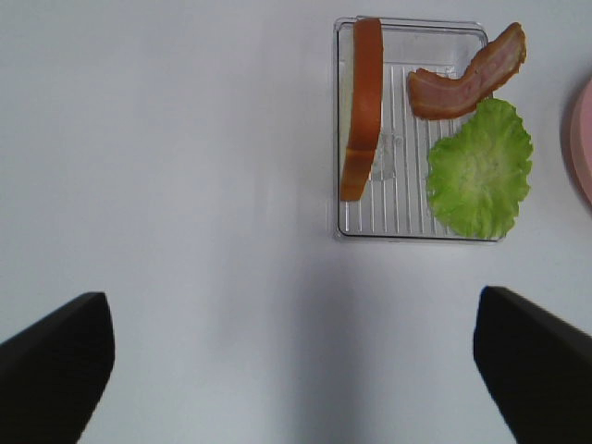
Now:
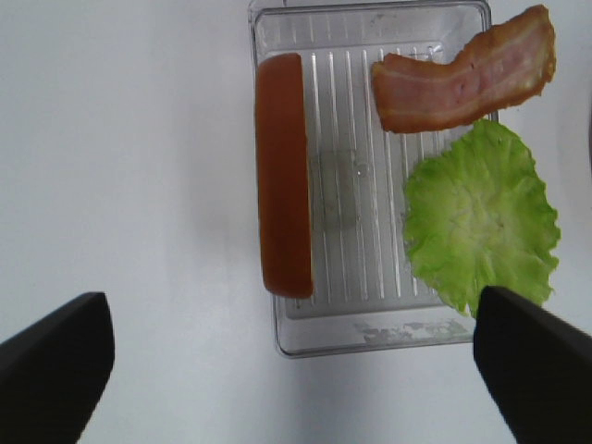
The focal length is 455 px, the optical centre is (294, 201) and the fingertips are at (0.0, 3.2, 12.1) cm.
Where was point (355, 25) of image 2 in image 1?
[398, 45]
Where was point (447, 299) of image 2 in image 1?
[457, 231]
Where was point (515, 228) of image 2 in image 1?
[505, 160]
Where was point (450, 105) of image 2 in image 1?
[460, 102]
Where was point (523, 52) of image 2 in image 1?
[507, 52]
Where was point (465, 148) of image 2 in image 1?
[471, 126]
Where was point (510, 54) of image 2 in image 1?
[499, 56]
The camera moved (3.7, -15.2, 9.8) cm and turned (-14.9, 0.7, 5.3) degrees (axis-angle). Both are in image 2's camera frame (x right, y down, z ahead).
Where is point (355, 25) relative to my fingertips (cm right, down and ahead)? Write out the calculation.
In image 1: (398, 45)
Lens distortion: small
Corrected for the turn = (398, 45) rotated by (14.9, -0.7, -5.3) degrees = (384, -114)
Disparity in y = -114 − 25 = -139 px
Pixels from centre = -114 − 201 = -315 px
Depth = (focal length × move down − pixels from centre × move ahead) / disparity = (455 × (-15.2) − (-315) × 9.8) / (-139) = (-6916 − (-3087)) / (-139) = -3829 / (-139) = 27.5 cm
Right of the camera = (x − centre x) × depth / focal length = (355 − 294) × 27.5 / 455 = 3.7 cm
Down from the camera = (y − centre y) × depth / focal length = (25 − 201) × 27.5 / 455 = -10.6 cm
From the fingertips = (right, down, depth) − fingertips = (3.7, -10.6, 27.5) − (0.0, 3.2, 12.1) = (3.7, -13.8, 15.4) cm
Between the fingers? no
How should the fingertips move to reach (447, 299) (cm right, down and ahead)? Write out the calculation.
In image 1: (457, 231)
Lens distortion: small
Corrected for the turn = (457, 231) rotated by (14.9, -0.7, -5.3) degrees = (451, 96)
Disparity in y = 96 − 299 = -203 px
Pixels from centre = 96 − 201 = -105 px
Depth = (focal length × move down − pixels from centre × move ahead) / disparity = (455 × (-15.2) − (-105) × 9.8) / (-203) = (-6916 − (-1029)) / (-203) = -5887 / (-203) = 29.0 cm
Right of the camera = (x − centre x) × depth / focal length = (447 − 294) × 29.0 / 455 = 9.8 cm
Down from the camera = (y − centre y) × depth / focal length = (299 − 201) × 29.0 / 455 = 6.2 cm
From the fingertips = (right, down, depth) − fingertips = (9.8, 6.2, 29.0) − (0.0, 3.2, 12.1) = (9.8, 3.0, 16.9) cm
Between the fingers? no
